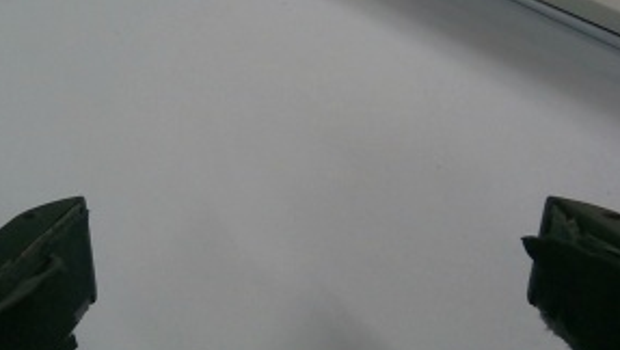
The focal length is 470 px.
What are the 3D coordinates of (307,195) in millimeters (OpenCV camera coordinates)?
(-1, 8, 181)

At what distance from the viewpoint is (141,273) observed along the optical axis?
159 millimetres

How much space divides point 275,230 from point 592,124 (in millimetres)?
139

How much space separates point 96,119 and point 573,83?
0.214 m

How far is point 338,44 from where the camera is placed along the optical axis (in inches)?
9.35

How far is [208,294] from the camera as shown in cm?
15.5

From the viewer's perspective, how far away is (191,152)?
0.634 ft

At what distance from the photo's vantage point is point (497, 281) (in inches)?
6.29

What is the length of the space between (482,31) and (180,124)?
0.156 metres

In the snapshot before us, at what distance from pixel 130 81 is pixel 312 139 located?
94mm

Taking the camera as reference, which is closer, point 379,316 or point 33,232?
point 33,232

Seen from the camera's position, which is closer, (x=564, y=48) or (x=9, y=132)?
(x=9, y=132)

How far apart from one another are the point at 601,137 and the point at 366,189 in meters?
0.099

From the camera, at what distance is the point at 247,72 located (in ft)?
0.734

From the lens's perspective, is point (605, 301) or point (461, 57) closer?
point (605, 301)

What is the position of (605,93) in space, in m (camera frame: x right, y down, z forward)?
(0.127, -0.035, 0.215)

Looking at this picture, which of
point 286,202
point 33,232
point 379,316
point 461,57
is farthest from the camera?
point 461,57

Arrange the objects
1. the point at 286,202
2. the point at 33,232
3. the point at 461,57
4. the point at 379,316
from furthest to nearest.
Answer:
1. the point at 461,57
2. the point at 286,202
3. the point at 379,316
4. the point at 33,232

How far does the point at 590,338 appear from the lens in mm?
80

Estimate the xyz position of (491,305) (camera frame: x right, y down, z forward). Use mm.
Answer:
(58, 42, 154)

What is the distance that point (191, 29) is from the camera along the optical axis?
0.805 feet

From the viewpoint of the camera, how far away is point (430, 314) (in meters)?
0.152

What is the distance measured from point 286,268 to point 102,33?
0.559ft
